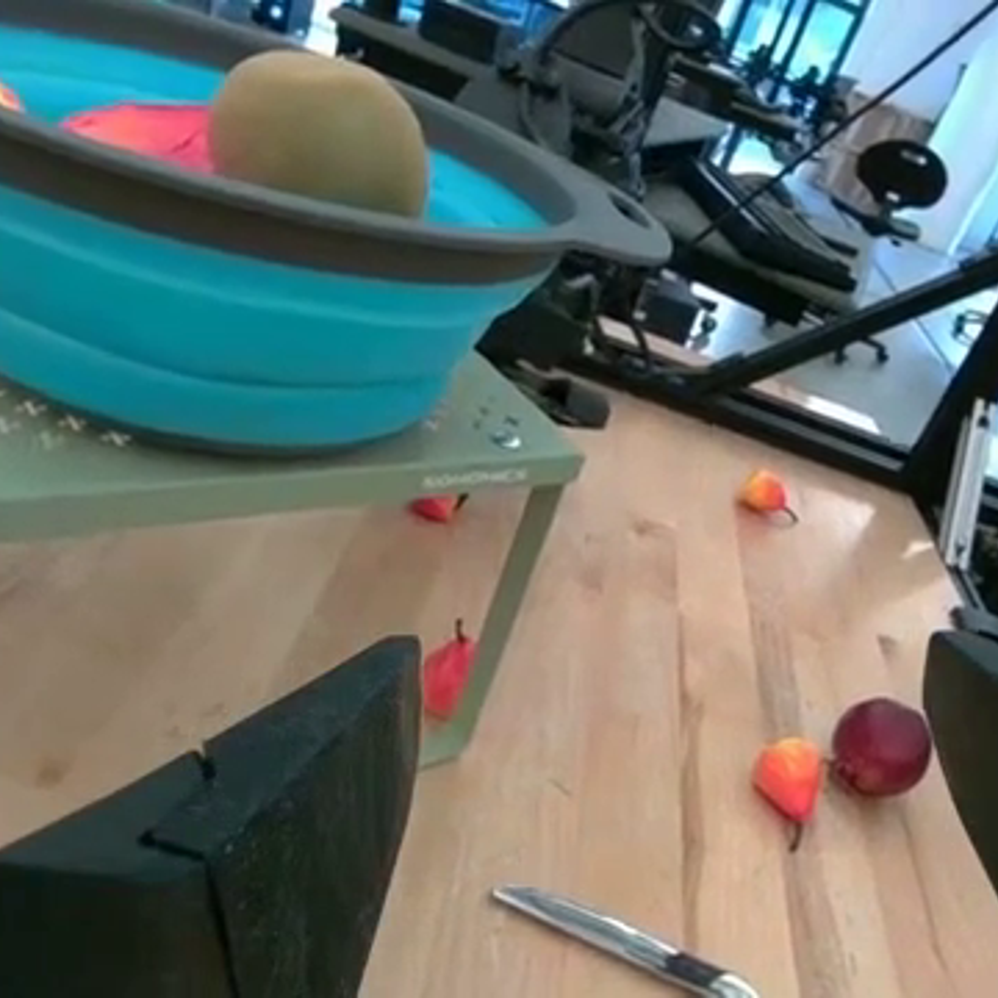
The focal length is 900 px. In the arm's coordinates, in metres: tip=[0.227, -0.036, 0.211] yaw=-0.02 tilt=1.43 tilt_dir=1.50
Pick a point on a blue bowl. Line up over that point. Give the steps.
Blue bowl: pixel (192, 278)
Going straight down, the gripper lands: below the picture
Error right in the picture ≈ -0.092 m
Error up in the picture ≈ 0.092 m
Picture right, in the arm's axes = (cos(yaw), sin(yaw)) = (cos(-0.02), sin(-0.02)) = (1.000, -0.020)
Picture up, in the arm's axes = (-sin(yaw), cos(yaw)) = (0.020, 1.000)
Move = error right × picture right + error up × picture up = -0.092 × (1.000, -0.020) + 0.092 × (0.020, 1.000) = (-0.090, 0.094) m
Goal = tip + move = (0.227, -0.036) + (-0.090, 0.094) = (0.137, 0.058) m
Length of the move = √((-0.090)² + 0.094²) = 0.130 m
Lined up already (within 0.02 m)? 0.130 ≥ 0.02, so no
